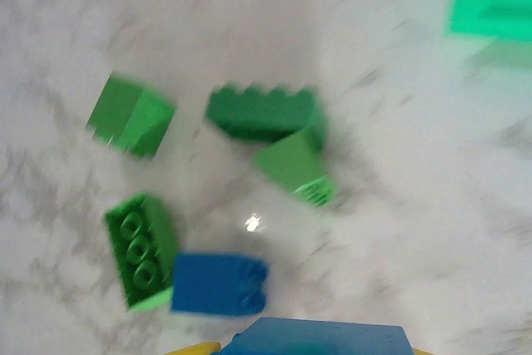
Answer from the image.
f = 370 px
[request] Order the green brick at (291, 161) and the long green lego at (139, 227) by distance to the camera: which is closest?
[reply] the green brick
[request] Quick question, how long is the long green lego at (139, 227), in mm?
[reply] 66 millimeters
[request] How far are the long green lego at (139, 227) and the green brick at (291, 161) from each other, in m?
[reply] 0.102 meters
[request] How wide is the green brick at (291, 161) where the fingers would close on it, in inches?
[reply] 1.0 inches
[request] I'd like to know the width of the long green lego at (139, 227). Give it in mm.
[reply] 37 millimeters
